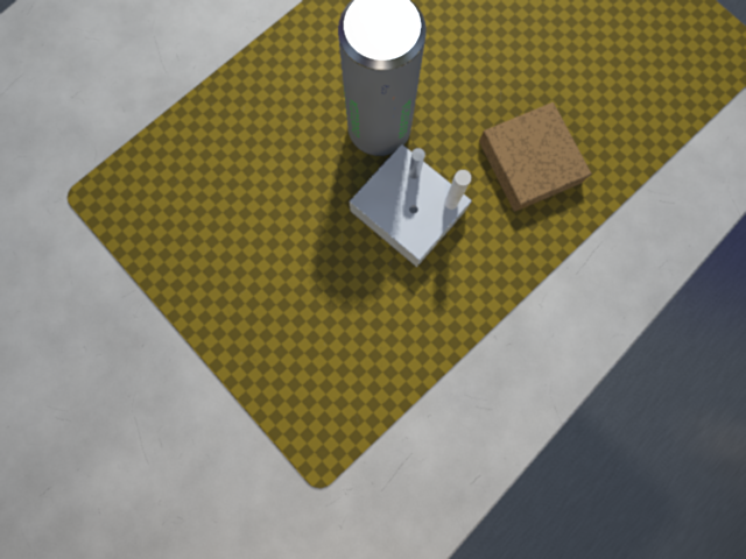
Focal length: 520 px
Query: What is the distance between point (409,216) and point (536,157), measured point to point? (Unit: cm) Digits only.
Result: 11
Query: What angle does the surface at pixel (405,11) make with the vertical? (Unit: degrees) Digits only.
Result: 90
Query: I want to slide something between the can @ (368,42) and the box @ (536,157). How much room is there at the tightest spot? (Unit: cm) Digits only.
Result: 6
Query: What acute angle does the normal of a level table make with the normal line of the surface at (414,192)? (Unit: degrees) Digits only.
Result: 0
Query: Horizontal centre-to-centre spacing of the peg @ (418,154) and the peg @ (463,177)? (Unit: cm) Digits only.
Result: 4
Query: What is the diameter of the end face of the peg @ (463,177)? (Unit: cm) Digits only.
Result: 1
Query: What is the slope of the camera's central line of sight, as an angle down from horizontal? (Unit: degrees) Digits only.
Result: 80
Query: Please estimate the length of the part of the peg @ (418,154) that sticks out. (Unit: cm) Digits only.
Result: 4
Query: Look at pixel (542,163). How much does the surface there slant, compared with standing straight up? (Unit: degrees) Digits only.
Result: 90
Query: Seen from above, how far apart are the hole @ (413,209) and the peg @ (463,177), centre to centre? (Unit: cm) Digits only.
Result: 3
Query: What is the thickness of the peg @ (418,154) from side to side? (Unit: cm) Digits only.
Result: 1
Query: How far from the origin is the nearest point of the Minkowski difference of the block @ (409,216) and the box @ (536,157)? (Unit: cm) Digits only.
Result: 4
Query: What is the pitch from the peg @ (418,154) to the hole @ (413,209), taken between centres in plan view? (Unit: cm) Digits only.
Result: 3
